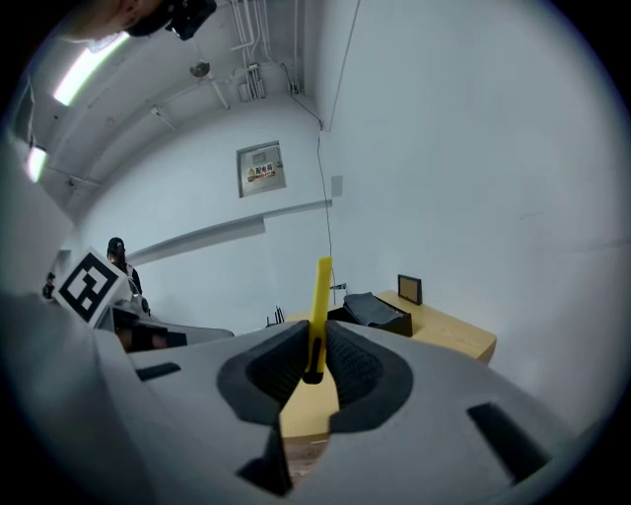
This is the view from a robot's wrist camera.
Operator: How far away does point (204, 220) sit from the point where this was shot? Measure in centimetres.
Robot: 125.8
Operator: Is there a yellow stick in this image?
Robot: yes
